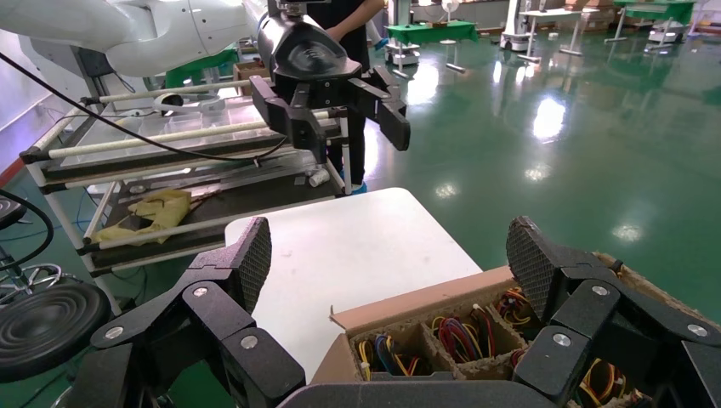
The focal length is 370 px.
Along the viewing direction, how far away is pixel column 604, row 213? (Unit: feet)
=> 7.6
Now determine: pixel column 289, row 264 or pixel column 71, row 171, which is farther from the camera?
=> pixel column 71, row 171
From the camera, how far is pixel column 619, row 251? (Unit: feet)
=> 6.6
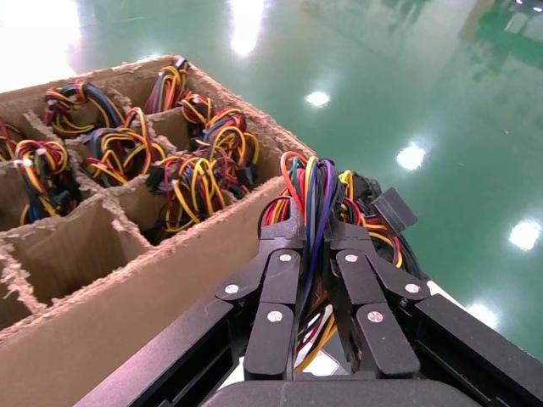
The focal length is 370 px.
Along the viewing direction, how far away is pixel column 12, row 92? (Unit: feet)
=> 1.3
Now determine: pixel column 244, row 287 or pixel column 31, row 172, which is farther from the camera?
=> pixel column 31, row 172
From the camera, how far is pixel column 47, row 127? (Unit: feet)
=> 1.3
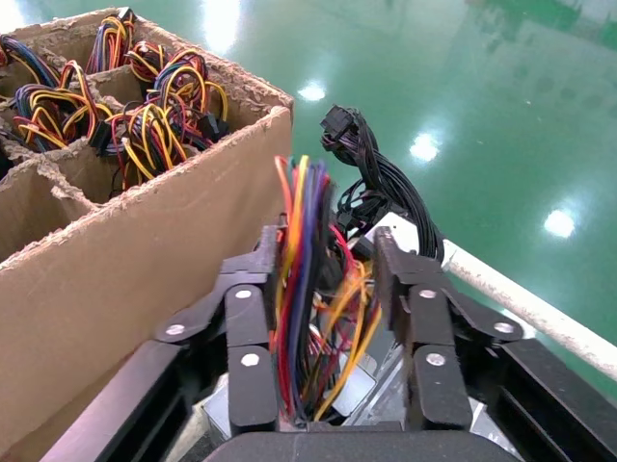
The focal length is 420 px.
Along the viewing direction, how far away is pixel column 24, row 328? (Unit: feet)
=> 0.8
Now determine: pixel column 444, row 329 or pixel column 102, row 168, which is farther from the camera?
=> pixel column 102, row 168
From the camera, how far is pixel column 32, row 175? (Unit: feet)
=> 1.0
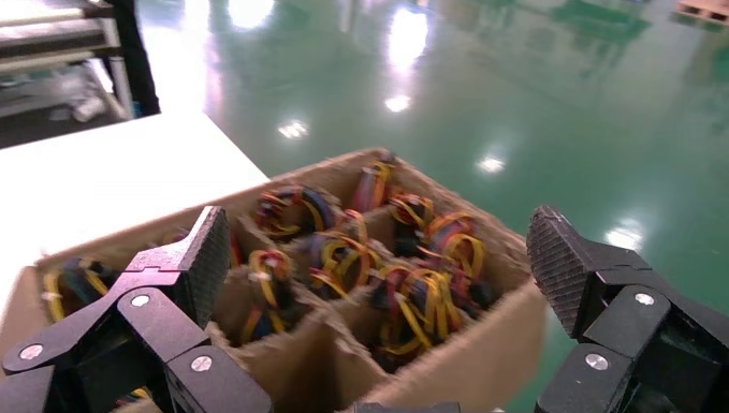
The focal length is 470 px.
Along the viewing direction, how far away is pixel column 61, row 227? (Unit: feet)
=> 2.6
Now determine: pixel column 11, row 394 or pixel column 577, row 217, which is farther from the camera?
=> pixel column 577, row 217
From the camera, how far is pixel column 139, row 406? (Unit: feet)
=> 1.0
